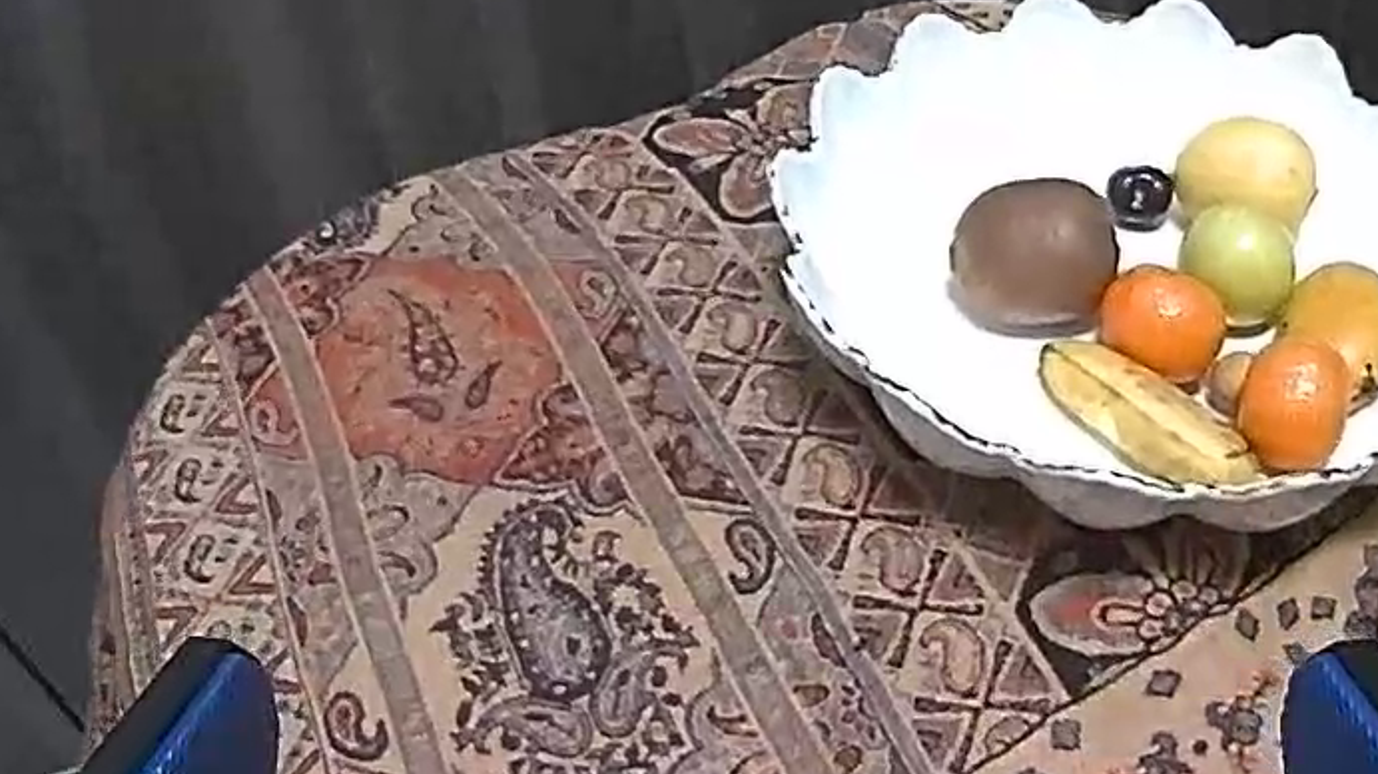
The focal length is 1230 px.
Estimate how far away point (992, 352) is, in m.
0.457
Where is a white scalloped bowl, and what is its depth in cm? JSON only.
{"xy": [876, 144], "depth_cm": 49.7}
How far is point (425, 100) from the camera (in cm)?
59.8
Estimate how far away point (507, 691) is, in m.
0.358
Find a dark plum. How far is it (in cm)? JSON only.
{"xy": [1139, 198], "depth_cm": 49.7}
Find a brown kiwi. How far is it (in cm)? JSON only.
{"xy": [1030, 254], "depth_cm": 44.3}
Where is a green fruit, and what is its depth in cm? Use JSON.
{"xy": [1239, 264], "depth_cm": 44.0}
